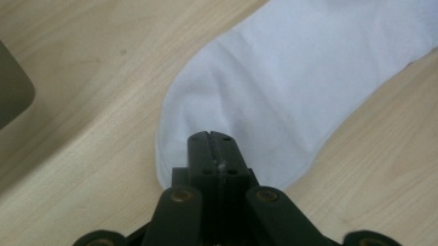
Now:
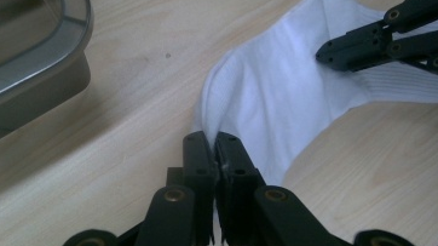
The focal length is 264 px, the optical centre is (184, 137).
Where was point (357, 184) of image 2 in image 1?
[370, 177]
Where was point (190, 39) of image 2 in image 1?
[147, 28]
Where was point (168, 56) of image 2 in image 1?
[123, 52]
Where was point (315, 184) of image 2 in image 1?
[316, 182]
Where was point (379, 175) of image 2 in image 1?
[399, 162]
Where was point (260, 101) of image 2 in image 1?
[238, 91]
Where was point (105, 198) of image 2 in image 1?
[70, 222]
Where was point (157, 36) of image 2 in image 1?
[108, 31]
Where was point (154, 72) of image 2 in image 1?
[108, 73]
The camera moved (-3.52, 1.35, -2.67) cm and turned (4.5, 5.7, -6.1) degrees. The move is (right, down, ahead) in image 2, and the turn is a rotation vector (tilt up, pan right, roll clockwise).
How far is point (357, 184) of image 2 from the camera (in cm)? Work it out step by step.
In image 1: (370, 177)
Lens distortion: small
Without the rotation = (370, 177) rotated by (-4.5, -5.7, 6.1) degrees = (330, 213)
Shift in y = 213 - 184 = 29 px
Pixels from centre = 213 - 137 = 76 px
Depth = (focal length × move down - pixels from centre × move ahead) / shift = (264 × 1.35 - 76 × (-2.67)) / 29 = (356.4 - (-202.92)) / 29 = 559.32 / 29 = 19.3 cm
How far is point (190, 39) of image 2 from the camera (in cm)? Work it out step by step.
In image 1: (147, 28)
Lens distortion: small
Without the rotation = (147, 28) rotated by (-4.5, -5.7, 6.1) degrees = (132, 45)
Shift in x = 132 - 190 = -58 px
Pixels from centre = 132 - 184 = -52 px
Depth = (focal length × move right - pixels from centre × move ahead) / shift = (264 × (-3.52) - (-52) × (-2.67)) / (-58) = (-929.28 - 138.84) / (-58) = -1068.12 / (-58) = 18.4 cm
